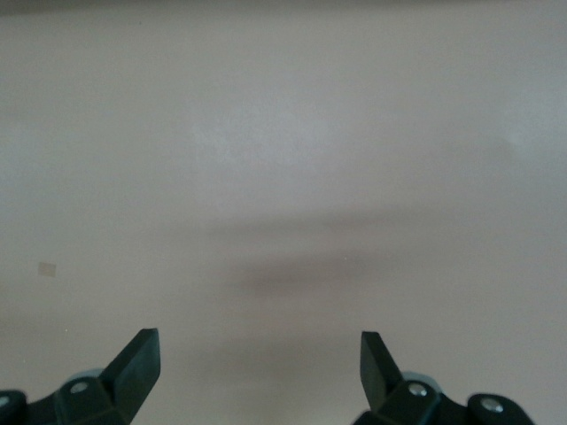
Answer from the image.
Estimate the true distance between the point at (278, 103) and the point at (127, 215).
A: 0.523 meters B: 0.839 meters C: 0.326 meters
C
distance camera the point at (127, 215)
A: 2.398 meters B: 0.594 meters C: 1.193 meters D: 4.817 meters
B
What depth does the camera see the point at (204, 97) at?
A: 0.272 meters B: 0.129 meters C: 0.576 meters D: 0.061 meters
C
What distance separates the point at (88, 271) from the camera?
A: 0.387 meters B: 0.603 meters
B
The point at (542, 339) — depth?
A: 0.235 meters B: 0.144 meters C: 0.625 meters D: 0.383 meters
C
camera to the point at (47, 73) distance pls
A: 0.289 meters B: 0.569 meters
B
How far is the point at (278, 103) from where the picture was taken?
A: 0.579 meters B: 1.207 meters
A
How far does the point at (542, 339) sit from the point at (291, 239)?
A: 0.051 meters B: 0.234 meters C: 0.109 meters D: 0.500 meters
D
